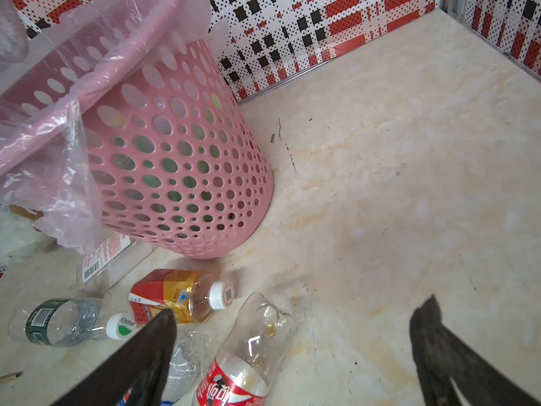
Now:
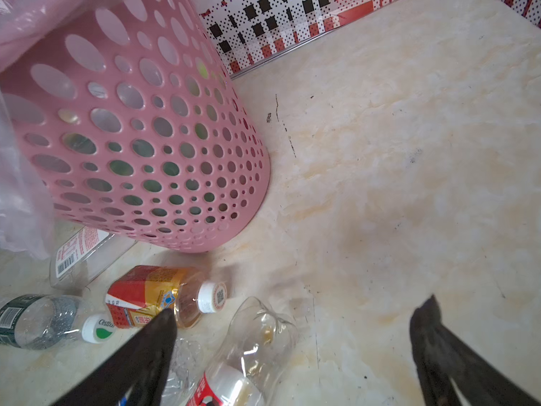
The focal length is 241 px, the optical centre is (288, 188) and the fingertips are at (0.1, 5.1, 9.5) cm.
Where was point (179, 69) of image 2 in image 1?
[198, 103]
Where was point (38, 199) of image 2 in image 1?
[94, 203]
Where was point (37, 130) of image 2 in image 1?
[96, 152]
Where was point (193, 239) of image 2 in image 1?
[205, 245]
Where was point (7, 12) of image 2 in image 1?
[90, 72]
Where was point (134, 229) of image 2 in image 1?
[157, 234]
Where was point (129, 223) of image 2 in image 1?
[153, 228]
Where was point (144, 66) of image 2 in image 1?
[174, 103]
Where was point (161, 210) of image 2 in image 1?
[180, 217]
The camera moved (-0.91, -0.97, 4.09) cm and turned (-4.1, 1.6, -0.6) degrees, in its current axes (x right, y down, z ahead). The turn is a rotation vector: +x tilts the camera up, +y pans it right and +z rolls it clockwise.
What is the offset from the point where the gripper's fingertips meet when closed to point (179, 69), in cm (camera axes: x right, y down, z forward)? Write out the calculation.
Same point in image 1: (198, 103)
Lens distortion: small
Corrected for the turn = (198, 103) rotated by (4.1, -1.6, 0.6) degrees = (189, 81)
Shift in y = 81 − 69 = 12 px
Pixels from centre = 81 − 188 = -107 px
Depth = (focal length × move down − pixels from centre × move ahead) ÷ shift = (241 × (-0.97) − (-107) × 4.09) ÷ 12 = (-233.77 − (-437.63)) ÷ 12 = 203.86 ÷ 12 = 17.0 cm
Right of the camera ≈ -7.8 cm
Down from the camera ≈ -7.9 cm
From the fingertips = (right, down, depth) − fingertips = (-7.8, -7.9, 17.0) − (0.1, 5.1, 9.5) = (-7.9, -13.0, 7.5) cm
Would the fingertips close on that exact spot? no
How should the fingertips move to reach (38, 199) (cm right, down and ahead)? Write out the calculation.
Same point in image 1: (94, 203)
Lens distortion: small
Corrected for the turn = (94, 203) rotated by (4.1, -1.6, 0.6) degrees = (83, 184)
Shift in x = 83 − 38 = 45 px
Pixels from centre = 83 − 288 = -205 px
Depth = (focal length × move right − pixels from centre × move ahead) ÷ shift = (241 × (-0.91) − (-205) × 4.09) ÷ 45 = (-219.31 − (-838.45)) ÷ 45 = 619.14 ÷ 45 = 13.8 cm
Right of the camera = (x − centre x) × depth ÷ focal length = (38 − 288) × 13.8 ÷ 241 = -14.3 cm
Down from the camera = (y − centre y) × depth ÷ focal length = (199 − 188) × 13.8 ÷ 241 = 0.6 cm
From the fingertips = (right, down, depth) − fingertips = (-14.3, 0.6, 13.8) − (0.1, 5.1, 9.5) = (-14.4, -4.5, 4.3) cm
Would the fingertips close on that exact spot? no
